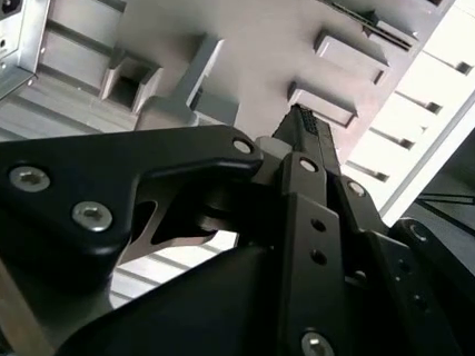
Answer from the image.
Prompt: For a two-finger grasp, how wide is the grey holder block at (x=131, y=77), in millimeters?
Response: 41 millimeters

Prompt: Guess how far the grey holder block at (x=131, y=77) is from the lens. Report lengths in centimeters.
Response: 35.2 centimeters

